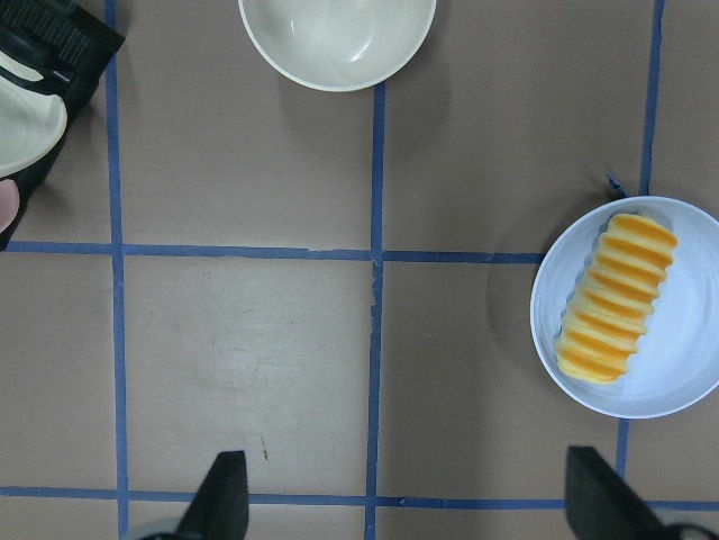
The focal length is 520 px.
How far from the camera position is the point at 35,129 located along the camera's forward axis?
43.5 centimetres

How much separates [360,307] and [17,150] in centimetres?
31.8

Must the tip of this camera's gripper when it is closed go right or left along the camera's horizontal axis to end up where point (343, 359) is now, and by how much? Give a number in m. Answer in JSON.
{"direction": "left", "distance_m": 0.031}

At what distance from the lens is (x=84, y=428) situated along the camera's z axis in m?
0.496

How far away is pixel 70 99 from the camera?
446mm

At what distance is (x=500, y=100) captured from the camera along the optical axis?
465mm

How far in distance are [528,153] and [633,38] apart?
0.134 m

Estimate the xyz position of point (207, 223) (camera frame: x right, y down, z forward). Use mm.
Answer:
(-142, -45, 476)

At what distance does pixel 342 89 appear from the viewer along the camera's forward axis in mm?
379

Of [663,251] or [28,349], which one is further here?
[28,349]

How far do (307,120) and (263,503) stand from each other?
0.365m

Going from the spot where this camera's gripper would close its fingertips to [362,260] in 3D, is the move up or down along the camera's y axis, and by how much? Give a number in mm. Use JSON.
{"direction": "up", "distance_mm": 68}

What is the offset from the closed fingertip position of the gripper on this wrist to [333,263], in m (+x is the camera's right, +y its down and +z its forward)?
(-0.040, -0.065, 0.320)

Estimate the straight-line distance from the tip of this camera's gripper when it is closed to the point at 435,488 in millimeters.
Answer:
381

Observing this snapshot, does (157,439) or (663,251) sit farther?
(157,439)

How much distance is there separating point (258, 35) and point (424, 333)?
0.291 m

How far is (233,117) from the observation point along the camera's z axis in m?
0.466

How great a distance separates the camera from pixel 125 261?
0.479 meters

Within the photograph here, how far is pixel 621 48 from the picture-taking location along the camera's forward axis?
461 mm

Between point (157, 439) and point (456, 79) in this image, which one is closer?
point (456, 79)

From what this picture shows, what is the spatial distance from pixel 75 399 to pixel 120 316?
9.3 cm

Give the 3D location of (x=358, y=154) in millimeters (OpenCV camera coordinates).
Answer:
(-3, -106, 470)

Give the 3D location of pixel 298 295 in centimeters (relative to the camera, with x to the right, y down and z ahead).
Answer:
(-6.0, 2.1, 48.4)

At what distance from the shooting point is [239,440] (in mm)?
498

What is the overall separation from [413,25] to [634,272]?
0.274m
